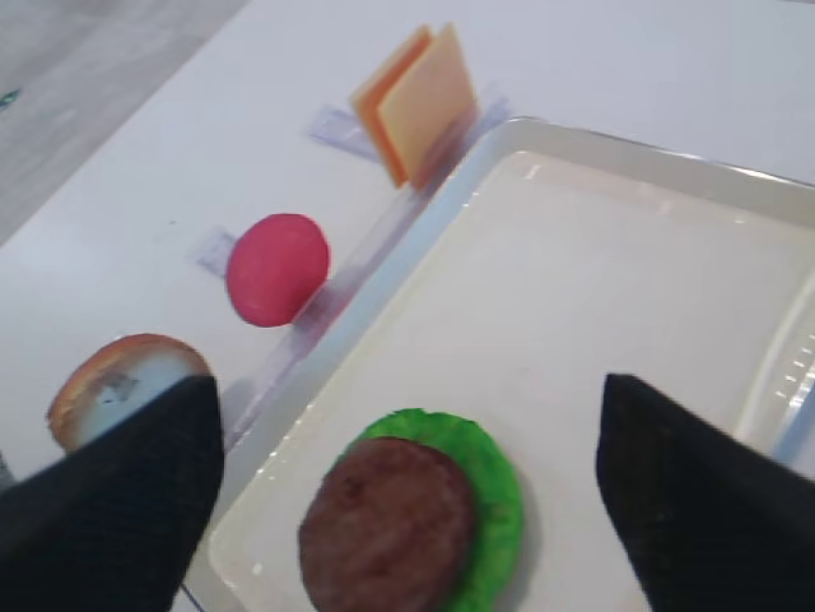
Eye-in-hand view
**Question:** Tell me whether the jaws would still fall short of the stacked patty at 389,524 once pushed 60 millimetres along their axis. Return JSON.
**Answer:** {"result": true}

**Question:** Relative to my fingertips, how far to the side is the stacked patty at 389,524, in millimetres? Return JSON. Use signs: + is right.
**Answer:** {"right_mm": -10}

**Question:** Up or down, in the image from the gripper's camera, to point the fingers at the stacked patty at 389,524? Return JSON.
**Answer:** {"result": "down"}

